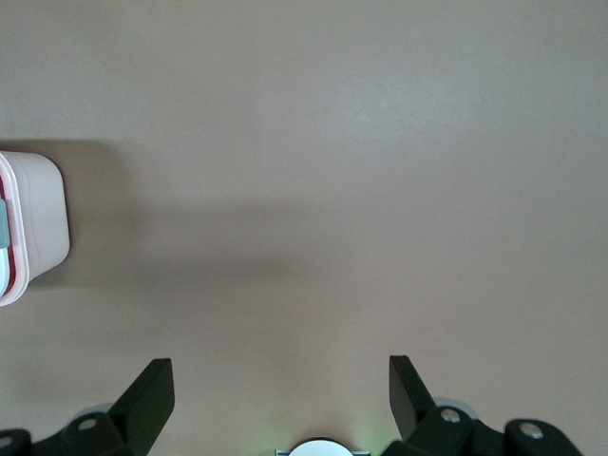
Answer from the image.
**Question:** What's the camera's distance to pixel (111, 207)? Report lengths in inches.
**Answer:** 25.0 in, roughly.

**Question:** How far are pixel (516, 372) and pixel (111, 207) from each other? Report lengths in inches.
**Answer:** My estimate is 30.9 in.

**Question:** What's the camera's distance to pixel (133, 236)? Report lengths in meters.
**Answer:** It's 0.645 m away.

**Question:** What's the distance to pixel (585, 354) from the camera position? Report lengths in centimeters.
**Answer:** 65.4 cm from the camera.

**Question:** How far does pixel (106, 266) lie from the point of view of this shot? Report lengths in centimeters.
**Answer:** Roughly 66.1 cm from the viewpoint.

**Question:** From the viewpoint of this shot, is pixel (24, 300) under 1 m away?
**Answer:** yes

